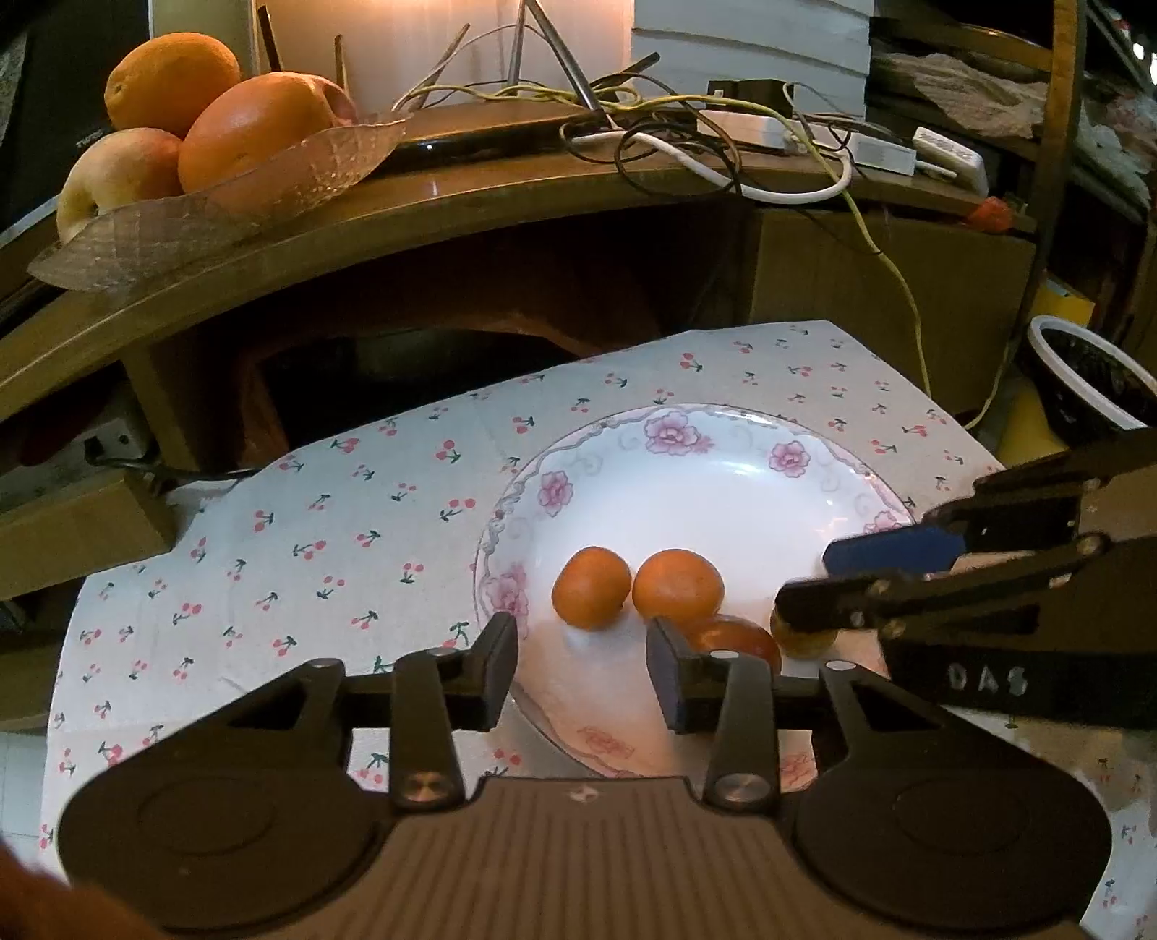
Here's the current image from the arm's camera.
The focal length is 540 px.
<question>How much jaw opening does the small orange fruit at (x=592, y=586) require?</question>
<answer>2.5 cm</answer>
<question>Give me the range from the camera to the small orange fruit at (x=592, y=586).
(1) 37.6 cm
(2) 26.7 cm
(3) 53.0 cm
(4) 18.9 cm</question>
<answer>4</answer>
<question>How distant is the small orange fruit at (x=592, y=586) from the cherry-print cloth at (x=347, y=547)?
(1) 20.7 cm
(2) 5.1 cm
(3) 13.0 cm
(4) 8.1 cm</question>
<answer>3</answer>
